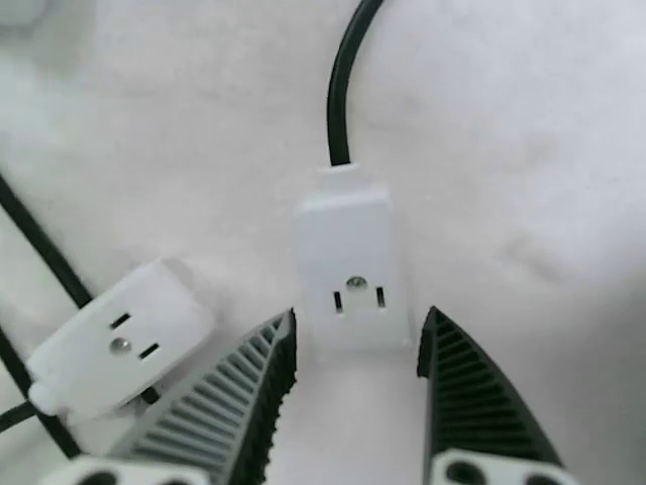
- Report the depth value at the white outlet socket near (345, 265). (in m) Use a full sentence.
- Looking through the camera, the white outlet socket near (345, 265) is about 0.147 m away.
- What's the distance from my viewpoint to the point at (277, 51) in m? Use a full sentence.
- The distance from the camera to the point at (277, 51) comes out to 0.127 m.
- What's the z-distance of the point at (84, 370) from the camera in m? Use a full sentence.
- As far as I can tell, the point at (84, 370) is 0.134 m from the camera.
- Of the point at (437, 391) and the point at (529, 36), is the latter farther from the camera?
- Yes
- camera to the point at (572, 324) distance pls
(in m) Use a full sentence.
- In camera coordinates, the point at (572, 324) has a depth of 0.153 m.
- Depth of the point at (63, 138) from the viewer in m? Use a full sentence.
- The distance between the lens and the point at (63, 138) is 0.141 m.
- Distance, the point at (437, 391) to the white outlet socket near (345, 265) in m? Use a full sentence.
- The distance of the point at (437, 391) from the white outlet socket near (345, 265) is about 0.059 m.
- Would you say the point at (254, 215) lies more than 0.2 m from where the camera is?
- No
